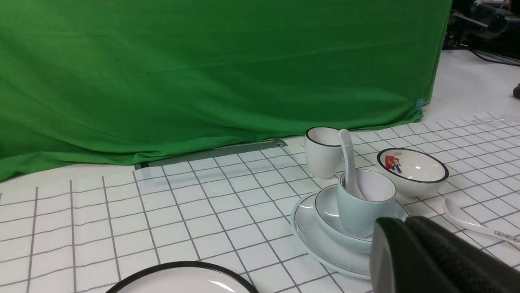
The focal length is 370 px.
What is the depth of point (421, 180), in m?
0.628
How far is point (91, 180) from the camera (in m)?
0.590
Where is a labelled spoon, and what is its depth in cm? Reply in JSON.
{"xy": [459, 218], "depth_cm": 56.8}
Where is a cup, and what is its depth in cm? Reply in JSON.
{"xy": [323, 153], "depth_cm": 61.1}
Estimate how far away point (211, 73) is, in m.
0.667
